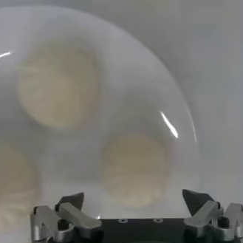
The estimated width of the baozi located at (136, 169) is 79 mm.
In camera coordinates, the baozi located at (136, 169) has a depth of 284 mm.
